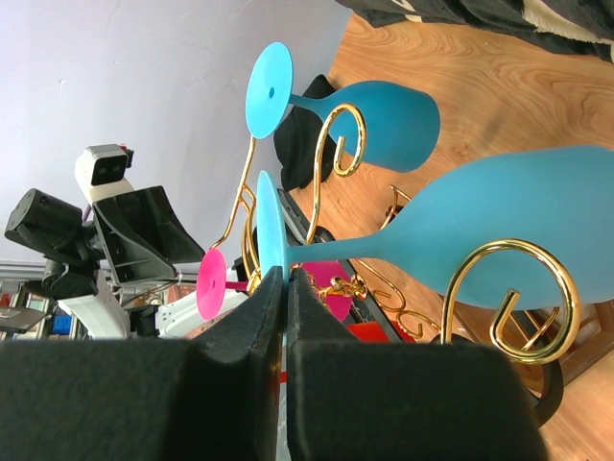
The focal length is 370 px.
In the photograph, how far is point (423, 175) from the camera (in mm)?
523

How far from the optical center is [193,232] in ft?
3.15

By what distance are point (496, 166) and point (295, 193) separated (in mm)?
693

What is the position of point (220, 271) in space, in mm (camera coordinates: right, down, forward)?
(-85, 44, 377)

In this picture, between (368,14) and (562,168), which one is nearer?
(562,168)

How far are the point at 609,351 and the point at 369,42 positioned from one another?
0.58 m

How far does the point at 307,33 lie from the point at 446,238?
0.74 meters

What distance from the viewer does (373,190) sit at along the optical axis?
2.011 ft

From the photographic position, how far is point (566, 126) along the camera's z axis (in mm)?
366

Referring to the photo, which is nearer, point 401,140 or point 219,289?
point 401,140

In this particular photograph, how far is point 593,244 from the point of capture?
153 millimetres

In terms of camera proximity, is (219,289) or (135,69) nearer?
(219,289)

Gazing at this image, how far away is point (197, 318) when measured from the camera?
26.56 inches

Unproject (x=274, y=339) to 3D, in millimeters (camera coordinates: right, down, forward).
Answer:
(-6, 24, 79)

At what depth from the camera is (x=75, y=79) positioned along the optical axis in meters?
0.68

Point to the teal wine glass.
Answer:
(537,216)

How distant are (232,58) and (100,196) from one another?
46.8cm

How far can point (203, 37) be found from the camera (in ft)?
2.35
